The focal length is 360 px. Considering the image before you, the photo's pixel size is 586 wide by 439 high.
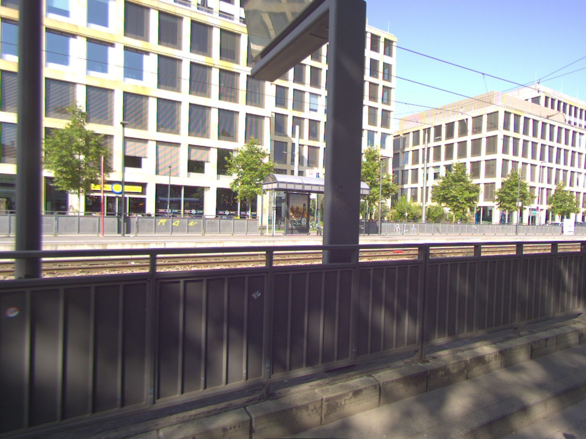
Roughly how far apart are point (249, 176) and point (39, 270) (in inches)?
835

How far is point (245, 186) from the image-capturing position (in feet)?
97.1

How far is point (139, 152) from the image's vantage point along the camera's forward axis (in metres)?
32.5

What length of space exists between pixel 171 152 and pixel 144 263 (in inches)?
1026

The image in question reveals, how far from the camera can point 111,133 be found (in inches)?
1240

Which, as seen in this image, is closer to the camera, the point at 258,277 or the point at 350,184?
the point at 350,184

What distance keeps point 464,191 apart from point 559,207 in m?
24.9

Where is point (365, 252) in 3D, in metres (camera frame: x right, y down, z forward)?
(2.70, 1.19, 13.35)

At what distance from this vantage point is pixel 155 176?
32.9 meters

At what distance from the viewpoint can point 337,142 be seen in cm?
266

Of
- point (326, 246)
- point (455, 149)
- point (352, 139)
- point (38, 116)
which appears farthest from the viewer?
point (455, 149)

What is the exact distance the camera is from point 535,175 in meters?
62.5

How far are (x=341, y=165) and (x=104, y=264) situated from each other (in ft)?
27.8

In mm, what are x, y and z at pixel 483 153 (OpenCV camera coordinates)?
(31832, -10588, 58836)

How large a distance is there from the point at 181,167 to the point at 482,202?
4902cm

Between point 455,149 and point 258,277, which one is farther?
point 455,149

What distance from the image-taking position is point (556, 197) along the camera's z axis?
54.8 m

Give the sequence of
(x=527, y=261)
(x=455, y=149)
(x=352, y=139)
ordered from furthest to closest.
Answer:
(x=455, y=149), (x=527, y=261), (x=352, y=139)

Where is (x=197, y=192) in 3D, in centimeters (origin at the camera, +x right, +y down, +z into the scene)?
(-1104, -296, 4253)

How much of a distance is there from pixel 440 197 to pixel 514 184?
1318 centimetres

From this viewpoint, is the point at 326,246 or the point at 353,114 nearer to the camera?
the point at 326,246

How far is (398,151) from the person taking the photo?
76.4m

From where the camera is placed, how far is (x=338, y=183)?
269 cm
